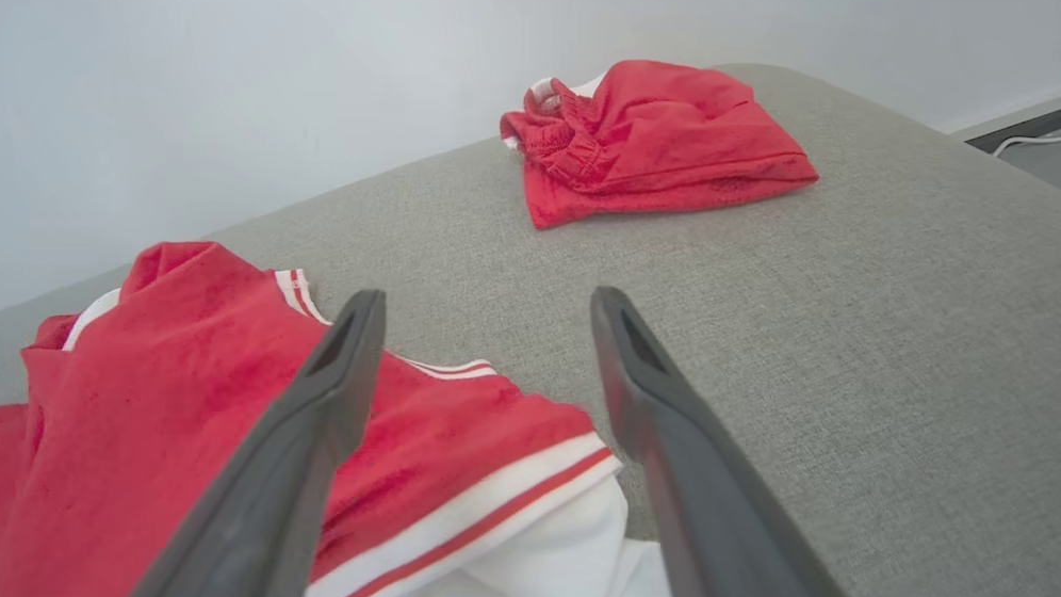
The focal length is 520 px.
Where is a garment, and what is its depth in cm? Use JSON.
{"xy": [64, 477], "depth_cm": 16.6}
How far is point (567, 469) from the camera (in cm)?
15.7
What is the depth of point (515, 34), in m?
0.556
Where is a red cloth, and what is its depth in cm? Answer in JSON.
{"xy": [656, 146], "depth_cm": 27.8}
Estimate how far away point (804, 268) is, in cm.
23.7
